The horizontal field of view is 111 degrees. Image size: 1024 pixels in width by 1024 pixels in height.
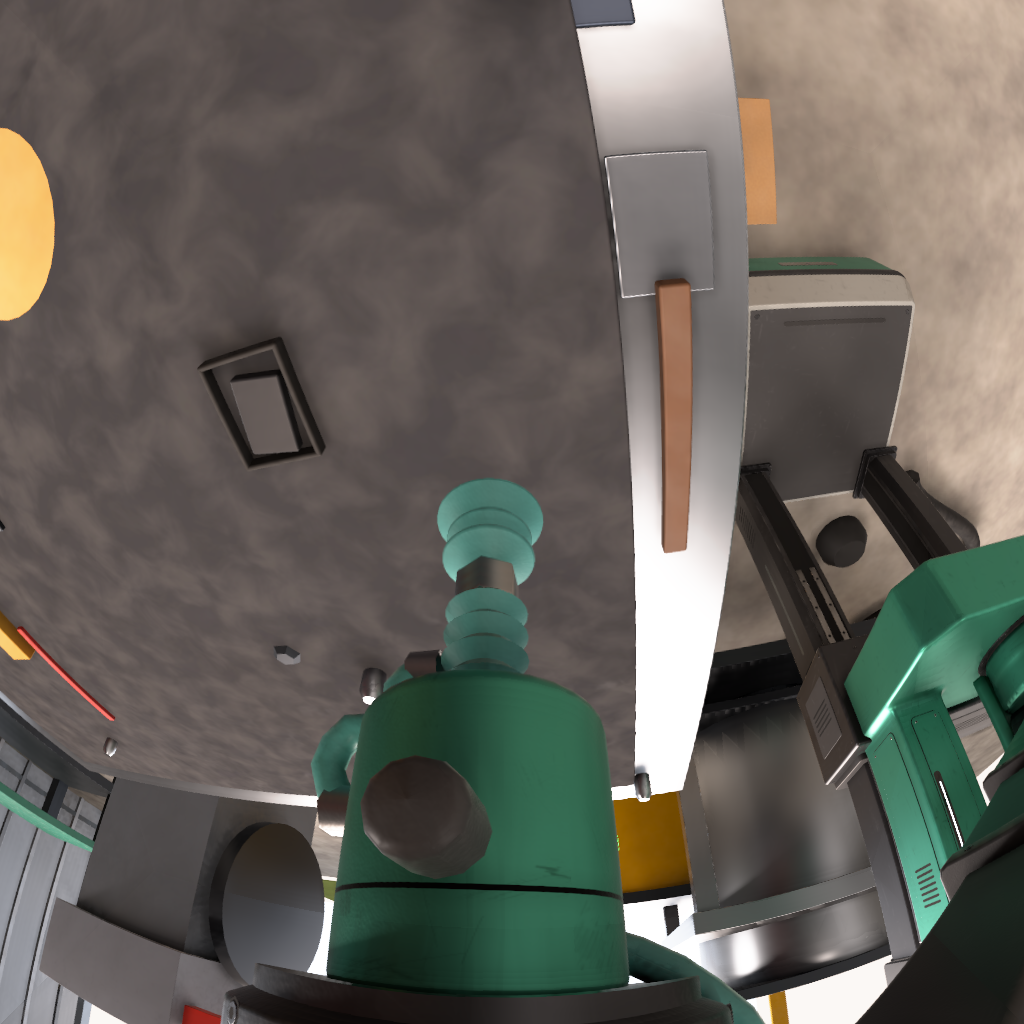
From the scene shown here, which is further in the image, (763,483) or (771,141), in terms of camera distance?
(763,483)

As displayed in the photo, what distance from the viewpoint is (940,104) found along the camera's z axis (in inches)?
26.87

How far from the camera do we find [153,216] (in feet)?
0.724

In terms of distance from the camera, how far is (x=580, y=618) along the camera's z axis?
43.1 centimetres

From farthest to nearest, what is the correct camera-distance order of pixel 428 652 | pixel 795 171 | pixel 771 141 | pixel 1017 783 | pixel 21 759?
pixel 21 759, pixel 795 171, pixel 771 141, pixel 1017 783, pixel 428 652

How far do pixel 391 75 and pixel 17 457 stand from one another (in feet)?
1.407

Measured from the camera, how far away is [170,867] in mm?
1267

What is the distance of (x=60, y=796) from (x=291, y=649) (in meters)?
4.206

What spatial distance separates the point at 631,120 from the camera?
0.209 metres

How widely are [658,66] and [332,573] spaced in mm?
401

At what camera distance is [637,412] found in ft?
1.045

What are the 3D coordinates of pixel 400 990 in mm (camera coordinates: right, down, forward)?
(-11, 46, 36)

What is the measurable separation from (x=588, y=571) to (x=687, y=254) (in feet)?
0.774

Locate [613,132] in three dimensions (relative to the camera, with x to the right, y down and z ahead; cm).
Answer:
(5.1, -18.9, 21.4)

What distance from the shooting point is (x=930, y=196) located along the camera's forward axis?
0.840 metres

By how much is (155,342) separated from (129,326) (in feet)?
0.075

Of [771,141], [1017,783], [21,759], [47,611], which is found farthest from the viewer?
[21,759]

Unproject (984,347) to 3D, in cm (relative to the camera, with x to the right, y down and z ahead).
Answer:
(139.3, -48.5, 107.0)

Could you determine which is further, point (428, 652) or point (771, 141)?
point (771, 141)

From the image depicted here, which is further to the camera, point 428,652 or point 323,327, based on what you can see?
point 323,327

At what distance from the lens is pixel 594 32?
0.180 metres

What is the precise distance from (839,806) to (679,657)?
1.071 metres

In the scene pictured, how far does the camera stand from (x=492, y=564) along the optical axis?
0.105 m
